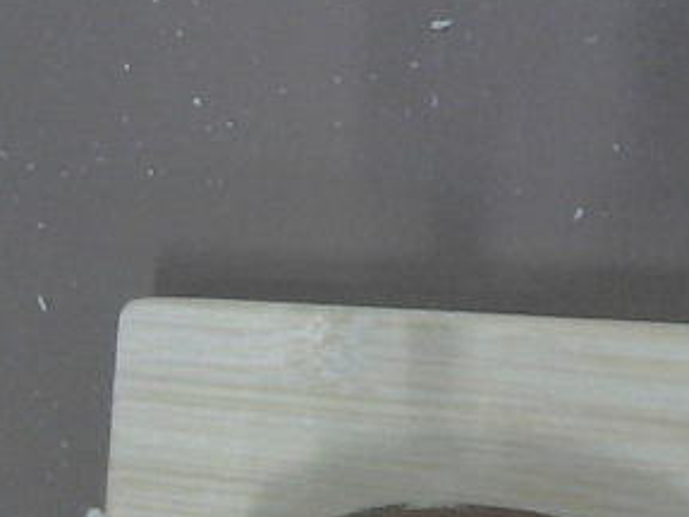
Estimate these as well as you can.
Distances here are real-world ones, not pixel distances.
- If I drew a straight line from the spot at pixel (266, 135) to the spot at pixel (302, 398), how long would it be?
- 2.4 in.
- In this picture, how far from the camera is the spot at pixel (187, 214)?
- 10.4 in.
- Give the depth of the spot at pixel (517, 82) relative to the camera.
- 9.1 in.
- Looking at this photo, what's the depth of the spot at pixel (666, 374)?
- 8.0 in.
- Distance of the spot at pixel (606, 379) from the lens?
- 8.2 in.
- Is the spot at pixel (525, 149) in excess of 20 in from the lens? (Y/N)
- N.
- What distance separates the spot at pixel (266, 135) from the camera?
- 10.0 in.
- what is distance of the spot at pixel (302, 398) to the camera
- 9.2 in.
